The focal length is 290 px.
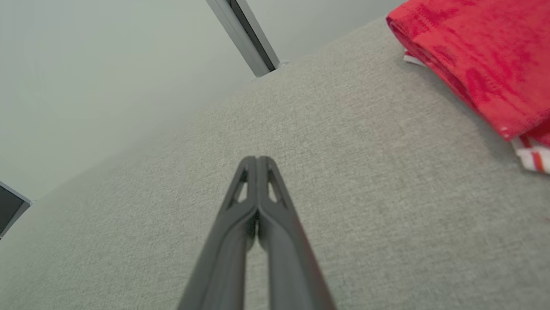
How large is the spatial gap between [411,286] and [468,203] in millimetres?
51

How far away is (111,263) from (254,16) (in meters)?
0.560

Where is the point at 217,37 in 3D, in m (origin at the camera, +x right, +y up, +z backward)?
(-0.133, 0.272, -0.655)

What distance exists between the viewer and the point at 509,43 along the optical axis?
0.161 metres

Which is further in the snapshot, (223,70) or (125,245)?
(223,70)

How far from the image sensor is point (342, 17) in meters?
0.632

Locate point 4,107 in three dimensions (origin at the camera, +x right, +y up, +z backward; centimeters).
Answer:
(-75.6, 13.2, -74.6)

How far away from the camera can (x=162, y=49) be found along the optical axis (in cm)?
66.4

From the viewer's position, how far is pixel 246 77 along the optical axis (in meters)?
0.716

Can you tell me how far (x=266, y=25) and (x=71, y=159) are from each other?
0.732 meters

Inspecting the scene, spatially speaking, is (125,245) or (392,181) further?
(125,245)

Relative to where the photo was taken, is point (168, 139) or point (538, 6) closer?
point (538, 6)

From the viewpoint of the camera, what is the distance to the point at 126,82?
0.714 m

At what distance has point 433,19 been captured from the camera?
0.668 ft

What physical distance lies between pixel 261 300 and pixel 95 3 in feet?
2.326

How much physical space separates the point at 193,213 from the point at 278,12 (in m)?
0.529

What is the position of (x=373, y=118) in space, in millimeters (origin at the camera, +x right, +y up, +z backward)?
(73, 28, -218)

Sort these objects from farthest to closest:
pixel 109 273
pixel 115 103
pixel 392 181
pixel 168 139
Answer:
pixel 115 103
pixel 168 139
pixel 109 273
pixel 392 181

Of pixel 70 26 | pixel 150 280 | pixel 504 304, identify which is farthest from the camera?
pixel 70 26

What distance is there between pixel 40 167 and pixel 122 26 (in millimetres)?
592

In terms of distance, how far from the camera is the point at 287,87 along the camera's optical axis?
0.330 meters

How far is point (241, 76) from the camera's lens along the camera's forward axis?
28.13 inches

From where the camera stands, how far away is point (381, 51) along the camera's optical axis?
0.924 ft
